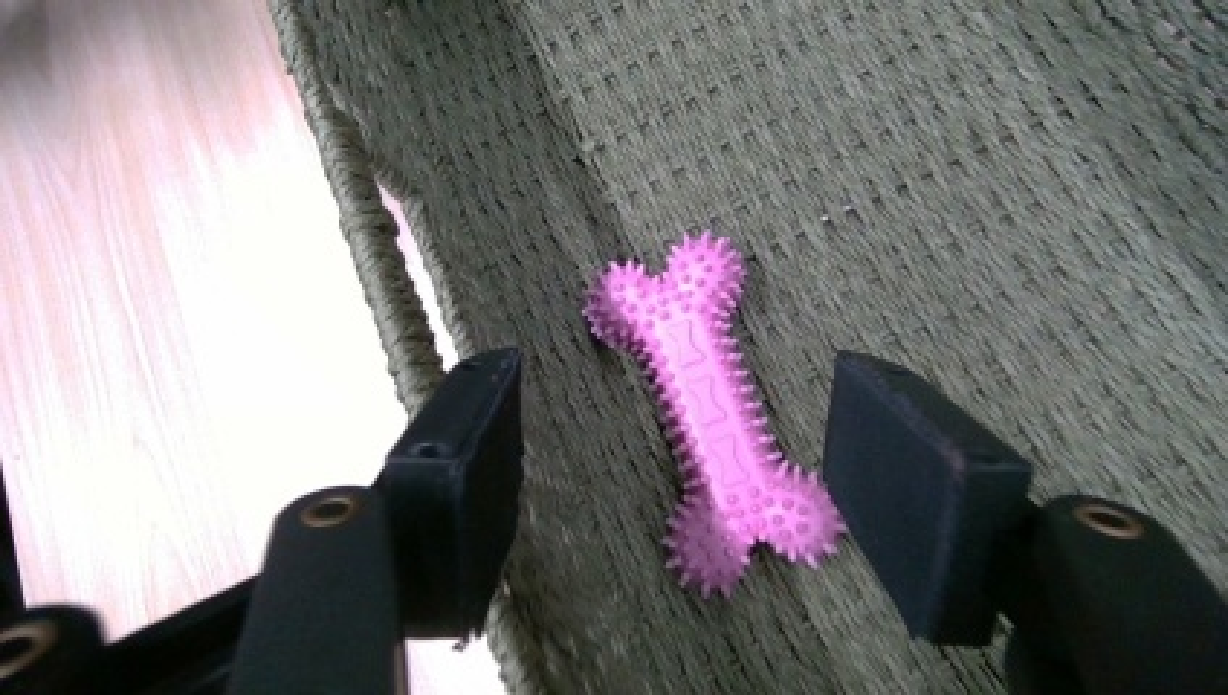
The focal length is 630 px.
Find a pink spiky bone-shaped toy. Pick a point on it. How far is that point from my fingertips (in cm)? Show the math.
Where the fingertips would meet: pixel (662, 383), depth: about 11.2 cm
Pink spiky bone-shaped toy: pixel (658, 314), depth: about 21.6 cm
Forward = object depth - fingertip depth = 21.6 - 11.2 = 10.4 cm
Right of the fingertips: about 0.7 cm
Down from the fingertips: about -1.8 cm
Straight-line distance = sqrt(forward^2 + right^2 + down^2) = sqrt(10.4^2 + 0.7^2 + (-1.8)^2) = 10.6 cm
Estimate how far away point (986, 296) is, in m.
0.226
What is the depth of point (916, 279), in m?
0.232
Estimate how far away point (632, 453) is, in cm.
23.4
